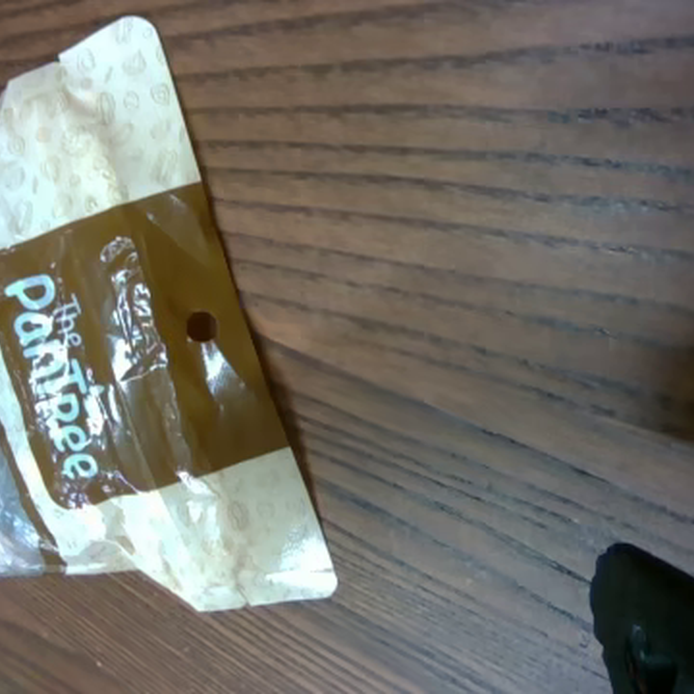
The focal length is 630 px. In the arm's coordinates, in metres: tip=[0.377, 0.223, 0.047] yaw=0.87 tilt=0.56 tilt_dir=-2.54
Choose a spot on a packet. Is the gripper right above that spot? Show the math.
Packet: pixel (62, 309)
Spot straight below the gripper: (422, 441)
Error right in the image ≈ -0.086 m
Error up in the image ≈ 0.024 m
Image right, in the arm's axes = (cos(yaw), sin(yaw)) = (cos(0.87), sin(0.87)) = (0.645, 0.764)
Image up, in the arm's axes = (-sin(yaw), cos(yaw)) = (-0.764, 0.645)
Move = error right · image right + error up · image up = -0.086 · (0.645, 0.764) + 0.024 · (-0.764, 0.645) = (-0.074, -0.050) m
Target = tip + move = (0.377, 0.223) + (-0.074, -0.050) = (0.303, 0.173) m
Distance to move = √((-0.074)² + (-0.050)²) = 0.089 m
Lined up (within 0.02 m)? 0.089 ≥ 0.02, so no
